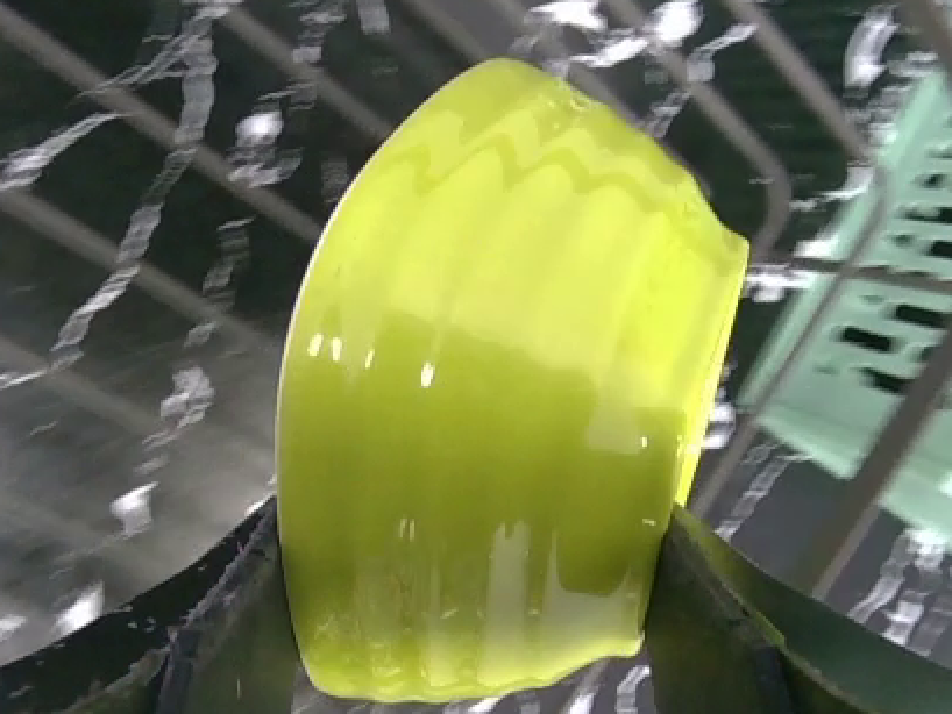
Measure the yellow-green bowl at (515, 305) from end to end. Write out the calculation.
Actual span ≈ 9.3 cm
Endpoints: (415, 698), (571, 90)
Span in pixels = √((571 - 415)² + (698 - 90)²) = 628 px
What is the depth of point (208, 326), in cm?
23.9
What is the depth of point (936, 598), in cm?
43.0
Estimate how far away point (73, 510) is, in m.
0.236
